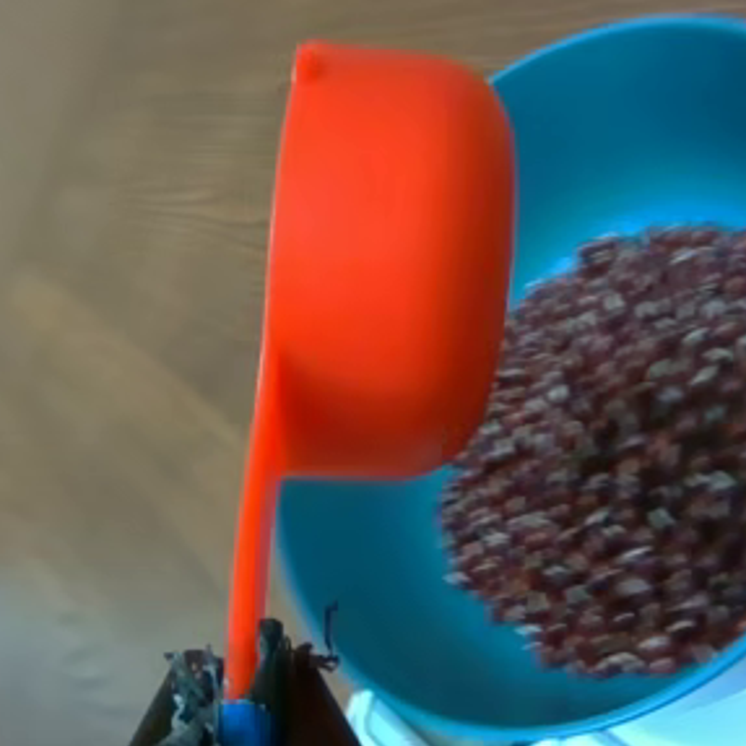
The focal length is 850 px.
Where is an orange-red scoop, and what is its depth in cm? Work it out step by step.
Position in the image: (393, 172)
Endpoints: (260, 368), (488, 394)
Span in the image = sqrt((488 - 260)^2 + (394 - 368)^2) = 229 px
Physical span: about 2.9 cm
Depth = focal length * physical span / span in the image = 850 * 2.9 / 229 = 10.8 cm
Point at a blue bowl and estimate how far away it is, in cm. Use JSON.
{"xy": [687, 118], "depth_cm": 20.7}
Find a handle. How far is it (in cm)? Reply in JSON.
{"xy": [266, 479], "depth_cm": 9.8}
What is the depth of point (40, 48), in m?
0.863
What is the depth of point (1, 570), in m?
0.654
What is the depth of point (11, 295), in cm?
89.2
